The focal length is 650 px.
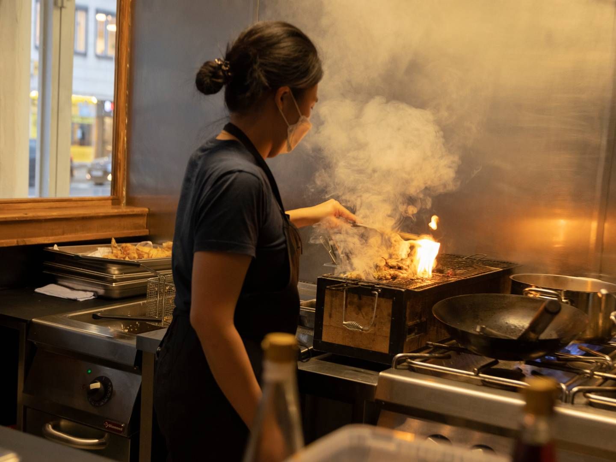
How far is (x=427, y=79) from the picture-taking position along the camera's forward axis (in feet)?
8.23

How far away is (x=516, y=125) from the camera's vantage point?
236cm

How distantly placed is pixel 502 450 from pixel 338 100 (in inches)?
63.2

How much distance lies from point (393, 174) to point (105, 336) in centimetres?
121

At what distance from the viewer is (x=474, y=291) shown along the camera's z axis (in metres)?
2.07

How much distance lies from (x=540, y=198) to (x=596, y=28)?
23.6 inches

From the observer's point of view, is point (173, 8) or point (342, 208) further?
point (173, 8)

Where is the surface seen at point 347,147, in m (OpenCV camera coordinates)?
(0.16, -0.34, 2.67)

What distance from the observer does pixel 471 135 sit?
243 centimetres

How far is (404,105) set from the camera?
2559mm

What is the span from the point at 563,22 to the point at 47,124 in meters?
2.35

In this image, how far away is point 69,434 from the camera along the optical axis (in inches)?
90.4

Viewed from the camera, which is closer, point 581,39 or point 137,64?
point 581,39

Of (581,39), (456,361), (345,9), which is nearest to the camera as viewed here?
(456,361)

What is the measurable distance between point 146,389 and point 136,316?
1.68 ft

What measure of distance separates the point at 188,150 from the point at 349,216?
51.5 inches

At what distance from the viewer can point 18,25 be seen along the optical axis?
3021mm

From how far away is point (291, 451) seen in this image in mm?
571

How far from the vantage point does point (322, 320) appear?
1858 millimetres

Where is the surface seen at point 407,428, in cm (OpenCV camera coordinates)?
(26, 52, 170)

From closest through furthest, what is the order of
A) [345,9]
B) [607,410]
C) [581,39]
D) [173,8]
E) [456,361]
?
[607,410] < [456,361] < [581,39] < [345,9] < [173,8]

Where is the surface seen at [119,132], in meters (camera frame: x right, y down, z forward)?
(-0.97, -0.51, 3.35)

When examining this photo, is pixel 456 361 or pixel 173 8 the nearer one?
pixel 456 361
